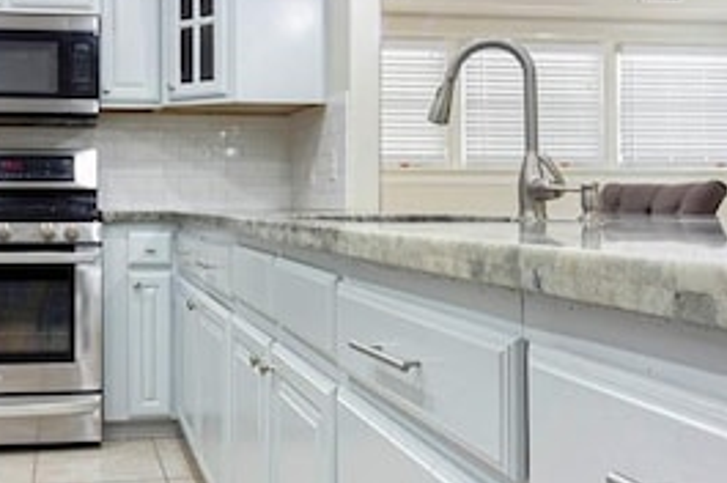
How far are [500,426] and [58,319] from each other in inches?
137

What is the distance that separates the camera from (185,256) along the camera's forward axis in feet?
12.6

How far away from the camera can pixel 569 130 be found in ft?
22.7

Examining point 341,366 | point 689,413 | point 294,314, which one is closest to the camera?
point 689,413

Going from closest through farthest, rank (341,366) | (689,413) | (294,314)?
(689,413) < (341,366) < (294,314)

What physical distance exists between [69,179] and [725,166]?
4.58 metres

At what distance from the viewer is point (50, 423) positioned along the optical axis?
4.11 meters

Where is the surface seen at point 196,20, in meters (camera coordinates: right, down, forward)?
(-0.70, -0.92, 4.44)

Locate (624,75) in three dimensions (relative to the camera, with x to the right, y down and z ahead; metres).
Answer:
(1.72, -1.09, 7.01)

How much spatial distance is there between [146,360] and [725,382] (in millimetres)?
3866

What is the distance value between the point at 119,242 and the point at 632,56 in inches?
160

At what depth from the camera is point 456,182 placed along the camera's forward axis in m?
6.80

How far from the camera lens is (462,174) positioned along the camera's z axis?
6.79 m

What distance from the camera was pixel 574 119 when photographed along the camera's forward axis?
22.7 ft

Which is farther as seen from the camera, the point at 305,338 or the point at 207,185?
the point at 207,185

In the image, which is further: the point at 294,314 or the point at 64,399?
the point at 64,399

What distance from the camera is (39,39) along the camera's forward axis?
4337 millimetres

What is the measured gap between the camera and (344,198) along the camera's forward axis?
4.08 m

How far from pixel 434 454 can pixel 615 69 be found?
6238 mm

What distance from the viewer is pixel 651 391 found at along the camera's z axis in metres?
0.70

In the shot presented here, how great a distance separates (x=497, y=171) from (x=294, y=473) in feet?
17.0

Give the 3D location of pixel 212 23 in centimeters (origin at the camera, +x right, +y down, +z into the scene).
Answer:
(-62, -90, 438)

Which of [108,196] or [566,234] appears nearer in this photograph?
[566,234]
